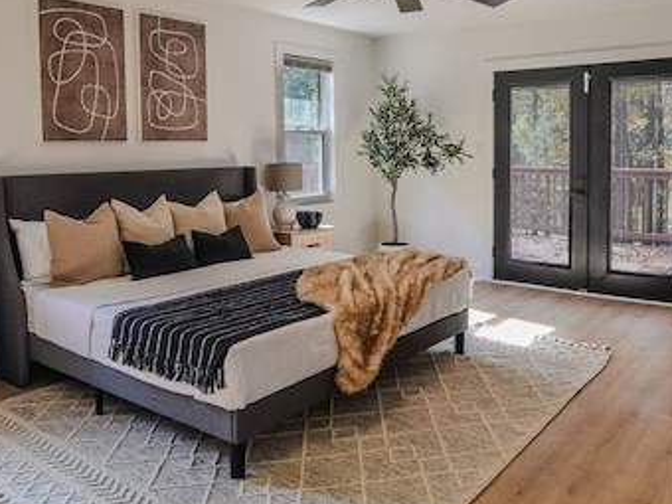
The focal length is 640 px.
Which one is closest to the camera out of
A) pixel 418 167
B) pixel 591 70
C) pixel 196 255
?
pixel 196 255

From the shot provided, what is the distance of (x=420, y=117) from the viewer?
6671 mm

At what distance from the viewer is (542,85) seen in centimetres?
585

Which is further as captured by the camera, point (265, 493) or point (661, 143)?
point (661, 143)

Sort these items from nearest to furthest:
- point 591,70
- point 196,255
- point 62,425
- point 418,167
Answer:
1. point 62,425
2. point 196,255
3. point 591,70
4. point 418,167

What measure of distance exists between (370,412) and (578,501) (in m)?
1.19

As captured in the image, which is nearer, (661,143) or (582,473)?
(582,473)

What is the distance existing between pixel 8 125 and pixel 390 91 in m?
3.55

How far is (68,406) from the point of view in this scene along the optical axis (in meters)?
3.74

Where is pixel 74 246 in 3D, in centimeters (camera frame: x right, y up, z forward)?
(-157, 5, 409)

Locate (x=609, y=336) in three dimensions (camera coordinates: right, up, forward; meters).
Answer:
(2.01, -0.62, 4.63)

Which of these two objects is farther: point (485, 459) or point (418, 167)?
point (418, 167)

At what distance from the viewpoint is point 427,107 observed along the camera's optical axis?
666 centimetres

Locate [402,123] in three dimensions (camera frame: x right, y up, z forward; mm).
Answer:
(680, 1307, 6374)

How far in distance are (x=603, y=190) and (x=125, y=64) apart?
4.13 metres

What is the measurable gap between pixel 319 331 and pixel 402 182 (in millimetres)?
4169

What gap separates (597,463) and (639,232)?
10.5ft

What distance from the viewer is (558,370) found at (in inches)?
156

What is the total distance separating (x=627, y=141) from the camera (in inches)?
213

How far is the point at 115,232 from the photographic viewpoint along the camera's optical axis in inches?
171

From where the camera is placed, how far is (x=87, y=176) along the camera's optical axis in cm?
457

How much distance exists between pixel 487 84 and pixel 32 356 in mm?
4563

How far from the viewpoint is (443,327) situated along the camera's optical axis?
13.3 ft
